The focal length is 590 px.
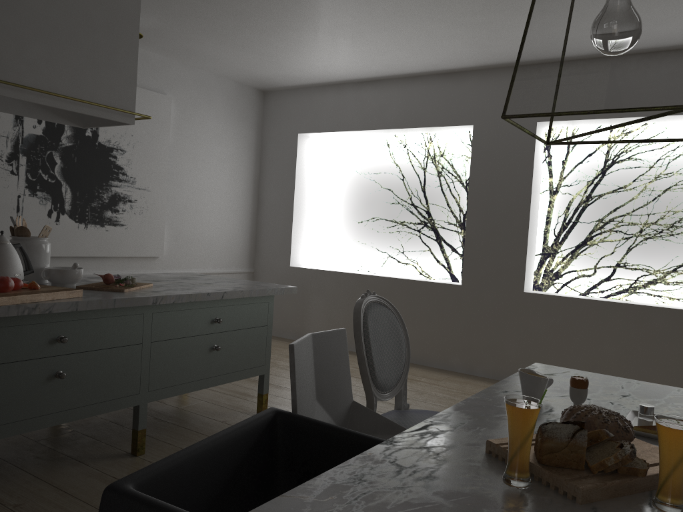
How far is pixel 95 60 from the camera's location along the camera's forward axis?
2588mm

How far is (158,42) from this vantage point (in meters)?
4.43

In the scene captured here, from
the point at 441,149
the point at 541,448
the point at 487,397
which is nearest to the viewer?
the point at 541,448

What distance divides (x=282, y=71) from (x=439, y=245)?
79.4 inches

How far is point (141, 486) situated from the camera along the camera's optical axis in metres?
1.04

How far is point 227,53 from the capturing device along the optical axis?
4.61 m

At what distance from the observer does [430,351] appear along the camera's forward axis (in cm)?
482

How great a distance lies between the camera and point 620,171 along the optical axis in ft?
14.5

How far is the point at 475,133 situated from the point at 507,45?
79 cm

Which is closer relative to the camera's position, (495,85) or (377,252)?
(495,85)

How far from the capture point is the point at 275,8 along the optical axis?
11.8ft

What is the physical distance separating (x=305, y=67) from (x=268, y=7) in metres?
1.29

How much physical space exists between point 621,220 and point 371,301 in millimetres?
2984

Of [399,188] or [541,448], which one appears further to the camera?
[399,188]

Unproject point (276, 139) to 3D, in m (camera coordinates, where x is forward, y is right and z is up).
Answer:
(5.74, -0.63, 1.14)

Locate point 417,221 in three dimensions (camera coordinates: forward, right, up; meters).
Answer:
(5.35, 0.68, 0.31)

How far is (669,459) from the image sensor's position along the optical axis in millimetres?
1044

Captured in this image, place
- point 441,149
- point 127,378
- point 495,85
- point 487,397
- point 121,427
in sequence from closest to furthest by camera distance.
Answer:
point 487,397, point 127,378, point 121,427, point 495,85, point 441,149

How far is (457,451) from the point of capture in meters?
1.29

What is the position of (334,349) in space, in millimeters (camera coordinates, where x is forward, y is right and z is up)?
(1825, -22, -289)

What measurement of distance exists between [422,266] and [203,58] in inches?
101

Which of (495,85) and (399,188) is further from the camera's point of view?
(399,188)

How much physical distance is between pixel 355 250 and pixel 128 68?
10.8 ft
